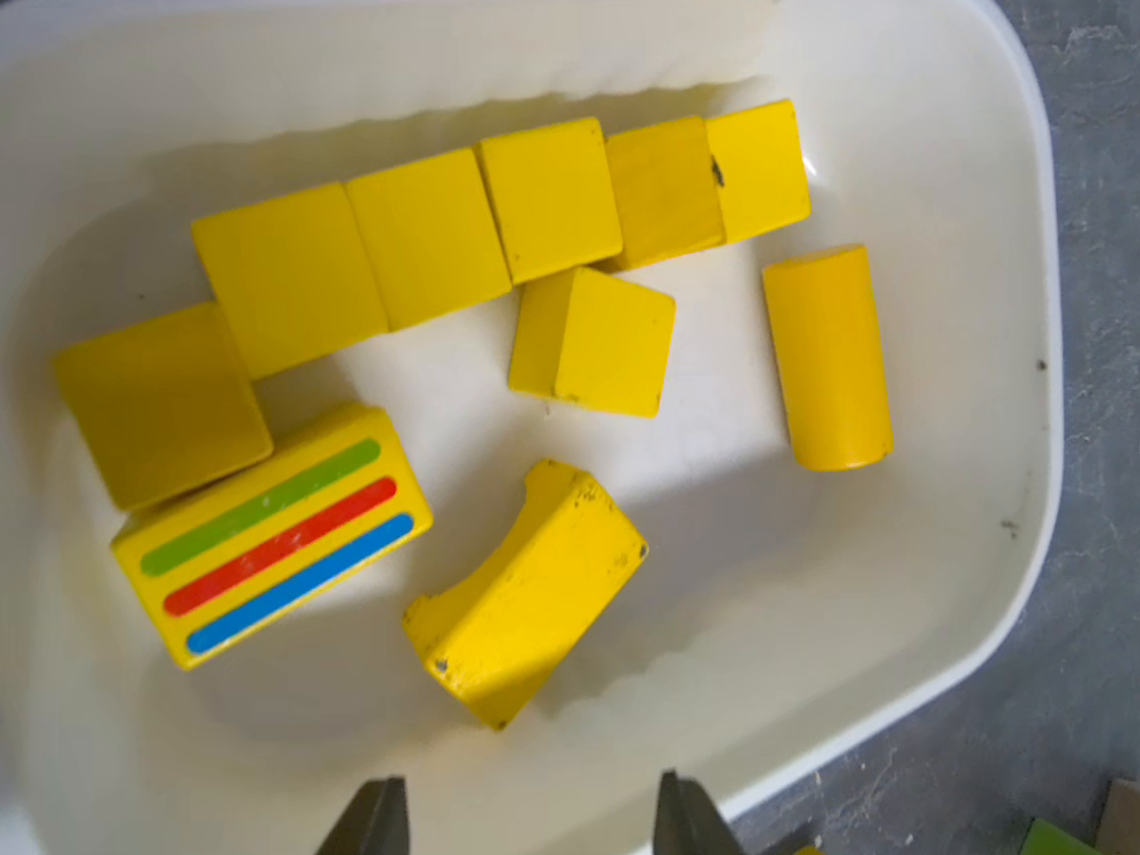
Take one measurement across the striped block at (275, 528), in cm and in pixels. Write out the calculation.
Actual size ≈ 2.8 cm
Edges: (242, 472), (314, 595)
Size in the image = √((314 - 242)² + (595 - 472)²) = 143 px
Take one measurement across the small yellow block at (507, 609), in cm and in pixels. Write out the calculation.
Actual size ≈ 5.8 cm
Edges: (441, 684), (608, 496)
Size in the image = √((608 - 441)² + (684 - 496)²) = 251 px
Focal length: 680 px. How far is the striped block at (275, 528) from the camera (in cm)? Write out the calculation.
Distance from the camera = focal length × actual size / size in the image = 680 × 2.8 / 143 = 13.3 cm
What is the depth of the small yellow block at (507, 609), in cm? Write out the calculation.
Distance from the camera = focal length × actual size / size in the image = 680 × 5.8 / 251 = 15.7 cm
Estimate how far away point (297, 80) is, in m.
0.122
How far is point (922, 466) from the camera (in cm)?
21.0
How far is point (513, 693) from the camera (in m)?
0.167
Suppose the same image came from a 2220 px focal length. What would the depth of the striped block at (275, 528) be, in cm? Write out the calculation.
Distance from the camera = focal length × actual size / size in the image = 2220 × 2.8 / 143 = 43.5 cm
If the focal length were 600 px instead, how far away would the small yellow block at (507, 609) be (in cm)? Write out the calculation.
Distance from the camera = focal length × actual size / size in the image = 600 × 5.8 / 251 = 13.9 cm
